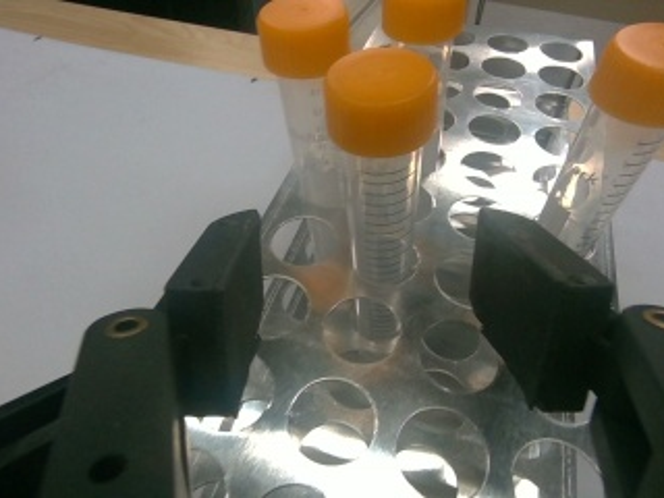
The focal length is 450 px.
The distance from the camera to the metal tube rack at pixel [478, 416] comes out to 9.5 centimeters.
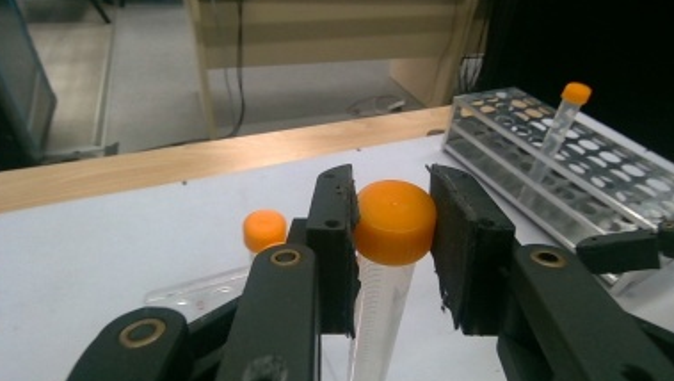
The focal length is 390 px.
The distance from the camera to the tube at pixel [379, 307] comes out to 12.4 centimeters.
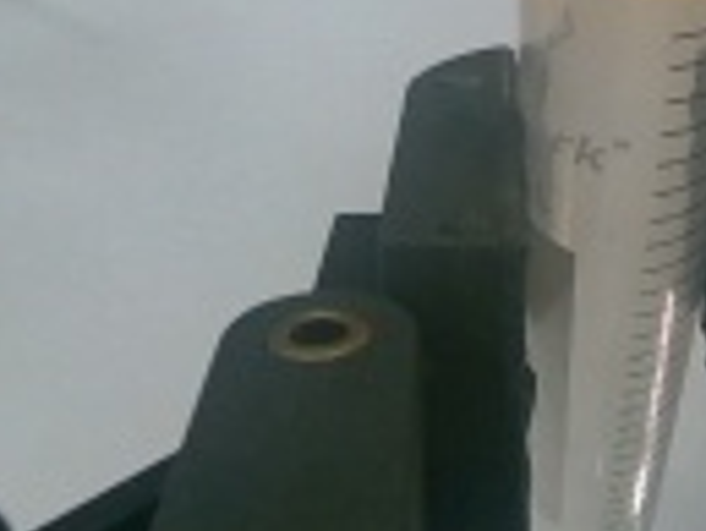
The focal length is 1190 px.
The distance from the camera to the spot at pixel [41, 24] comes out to 37.7 centimeters.
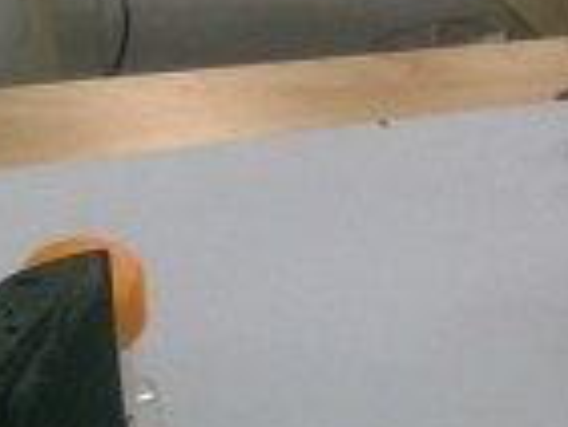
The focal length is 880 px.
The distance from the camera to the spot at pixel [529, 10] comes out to 205.4 centimeters.
